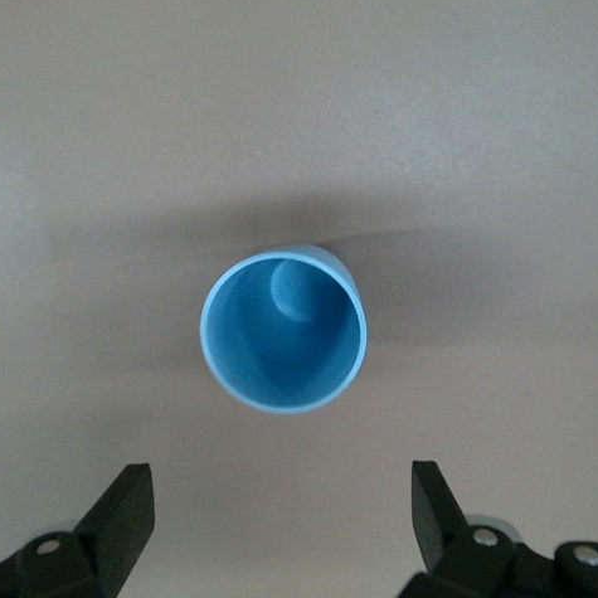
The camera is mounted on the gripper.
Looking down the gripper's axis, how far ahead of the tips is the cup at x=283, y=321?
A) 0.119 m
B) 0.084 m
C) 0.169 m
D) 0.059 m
C
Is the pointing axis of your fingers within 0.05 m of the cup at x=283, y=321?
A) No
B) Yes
B
